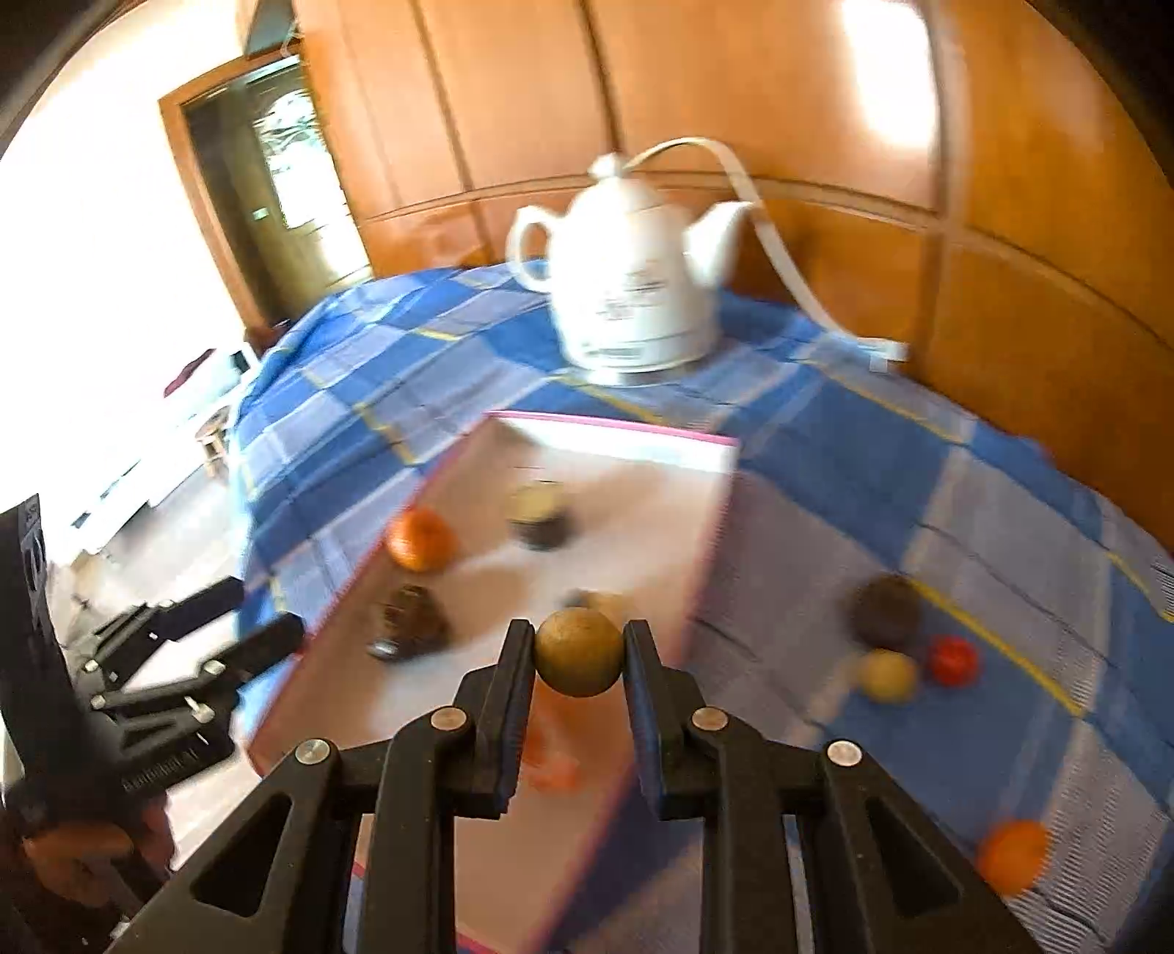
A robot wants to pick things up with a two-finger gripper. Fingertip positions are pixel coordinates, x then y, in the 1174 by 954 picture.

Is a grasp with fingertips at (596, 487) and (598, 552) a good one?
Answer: No

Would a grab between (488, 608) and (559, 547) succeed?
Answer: No

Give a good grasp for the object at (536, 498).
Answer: [[502, 529], [588, 519]]

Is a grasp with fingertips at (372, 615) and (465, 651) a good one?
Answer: Yes

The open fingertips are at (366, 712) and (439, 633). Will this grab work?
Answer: No

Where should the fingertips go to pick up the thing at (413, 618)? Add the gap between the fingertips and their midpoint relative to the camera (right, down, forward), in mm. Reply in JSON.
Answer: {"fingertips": [[370, 678], [453, 593]], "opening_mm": 71, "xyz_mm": [-95, 70, 239]}

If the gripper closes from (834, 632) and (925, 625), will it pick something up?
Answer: Yes

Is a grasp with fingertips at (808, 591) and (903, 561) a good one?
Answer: No

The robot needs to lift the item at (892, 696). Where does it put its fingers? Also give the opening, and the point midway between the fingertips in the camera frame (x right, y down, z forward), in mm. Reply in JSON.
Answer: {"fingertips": [[871, 575], [896, 721]], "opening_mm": 85, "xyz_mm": [158, 68, 187]}

